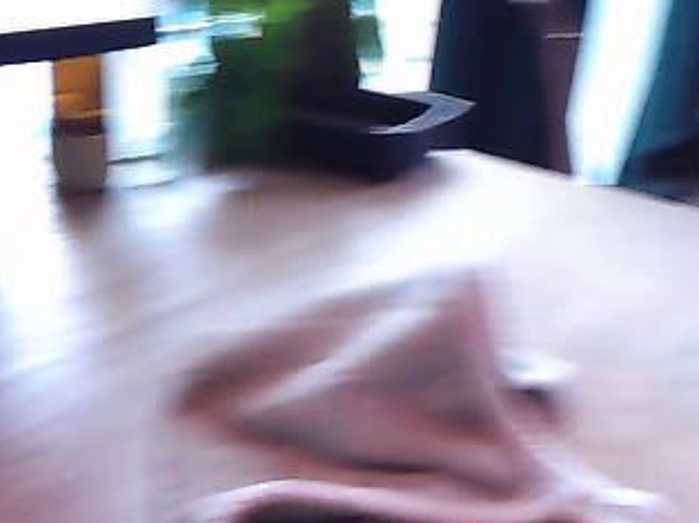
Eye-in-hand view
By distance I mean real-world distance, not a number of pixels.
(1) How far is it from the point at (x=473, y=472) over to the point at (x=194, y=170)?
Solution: About 41.5 cm.
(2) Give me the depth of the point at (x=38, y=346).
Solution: It's 49.1 cm away.
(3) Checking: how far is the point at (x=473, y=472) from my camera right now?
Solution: It's about 41.6 cm away.
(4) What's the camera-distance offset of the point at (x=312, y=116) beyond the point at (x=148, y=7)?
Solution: Just about 11.3 cm.
